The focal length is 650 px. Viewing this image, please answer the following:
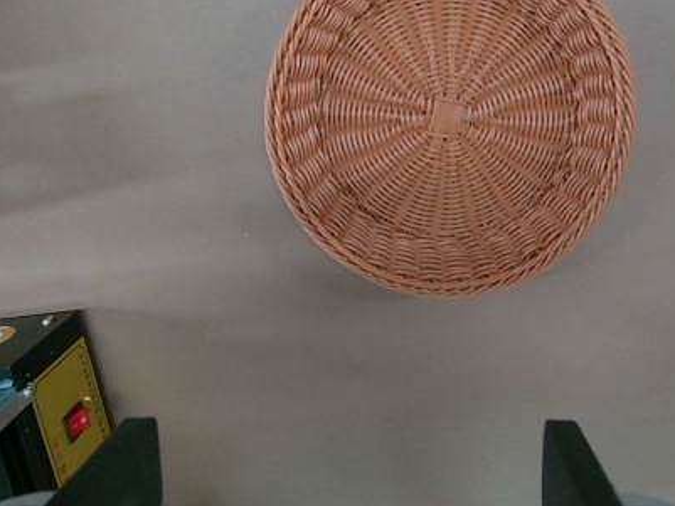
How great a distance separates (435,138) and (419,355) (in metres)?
0.212

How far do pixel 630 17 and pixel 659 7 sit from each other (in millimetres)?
25

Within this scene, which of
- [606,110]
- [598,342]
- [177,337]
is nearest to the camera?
[606,110]

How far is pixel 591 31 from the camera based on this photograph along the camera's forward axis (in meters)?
0.476

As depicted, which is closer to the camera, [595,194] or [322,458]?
[595,194]

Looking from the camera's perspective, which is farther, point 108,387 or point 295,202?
point 108,387

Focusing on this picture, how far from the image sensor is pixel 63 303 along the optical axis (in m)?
0.651

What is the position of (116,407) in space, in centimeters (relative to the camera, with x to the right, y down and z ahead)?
(-21.6, 15.3, 68.0)

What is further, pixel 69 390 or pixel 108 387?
pixel 108 387

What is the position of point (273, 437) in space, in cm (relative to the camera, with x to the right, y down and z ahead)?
(-6.2, 18.5, 67.4)

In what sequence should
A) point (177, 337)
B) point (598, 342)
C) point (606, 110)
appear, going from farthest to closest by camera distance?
point (177, 337) > point (598, 342) > point (606, 110)

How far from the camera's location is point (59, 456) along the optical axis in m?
0.587

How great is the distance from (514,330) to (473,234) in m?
0.111

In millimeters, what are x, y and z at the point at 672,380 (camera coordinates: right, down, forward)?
(328, 126, 613)

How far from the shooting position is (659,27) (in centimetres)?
51.7

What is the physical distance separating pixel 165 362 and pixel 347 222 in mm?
239

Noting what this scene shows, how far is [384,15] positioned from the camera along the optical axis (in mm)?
525

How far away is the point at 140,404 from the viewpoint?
67.6 centimetres

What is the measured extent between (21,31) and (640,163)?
0.550m

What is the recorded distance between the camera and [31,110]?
0.596 m

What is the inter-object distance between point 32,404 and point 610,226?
51.3 cm

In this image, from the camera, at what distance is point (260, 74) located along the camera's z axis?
22.23 inches

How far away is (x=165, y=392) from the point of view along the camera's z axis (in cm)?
67.0
